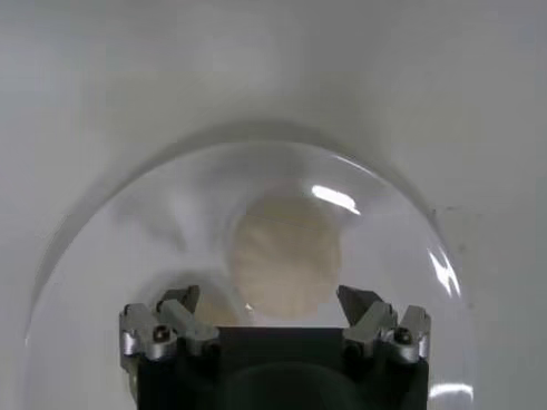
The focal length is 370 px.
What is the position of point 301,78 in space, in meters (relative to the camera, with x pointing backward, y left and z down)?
(-0.281, -0.021, -0.097)

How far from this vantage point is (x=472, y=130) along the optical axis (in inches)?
12.41

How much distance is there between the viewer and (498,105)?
32.3 cm

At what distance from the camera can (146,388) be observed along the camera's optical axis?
0.409ft

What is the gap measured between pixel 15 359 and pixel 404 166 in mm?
312

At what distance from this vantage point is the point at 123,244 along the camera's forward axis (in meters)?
0.23

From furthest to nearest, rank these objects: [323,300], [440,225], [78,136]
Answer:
[440,225], [323,300], [78,136]

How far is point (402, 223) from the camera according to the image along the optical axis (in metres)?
0.28

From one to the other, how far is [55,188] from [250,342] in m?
0.18

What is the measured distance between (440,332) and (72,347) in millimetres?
269

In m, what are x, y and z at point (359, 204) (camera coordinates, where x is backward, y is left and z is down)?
(-0.272, -0.063, 0.000)

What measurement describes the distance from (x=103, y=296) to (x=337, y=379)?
0.548 feet

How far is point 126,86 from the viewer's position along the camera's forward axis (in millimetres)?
251

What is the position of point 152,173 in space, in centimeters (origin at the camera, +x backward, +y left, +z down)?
(-23.1, 7.9, -2.0)

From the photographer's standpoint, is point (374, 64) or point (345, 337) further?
point (374, 64)

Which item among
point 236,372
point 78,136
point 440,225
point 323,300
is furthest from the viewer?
point 440,225

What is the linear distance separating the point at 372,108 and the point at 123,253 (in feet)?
0.71

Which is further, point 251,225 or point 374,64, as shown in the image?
point 374,64

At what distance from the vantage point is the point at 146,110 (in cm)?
25.4

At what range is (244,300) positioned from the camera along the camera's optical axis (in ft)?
0.85

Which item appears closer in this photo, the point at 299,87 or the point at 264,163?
the point at 264,163

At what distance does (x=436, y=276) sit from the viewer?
0.29 m

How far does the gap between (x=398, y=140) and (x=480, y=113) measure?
83mm
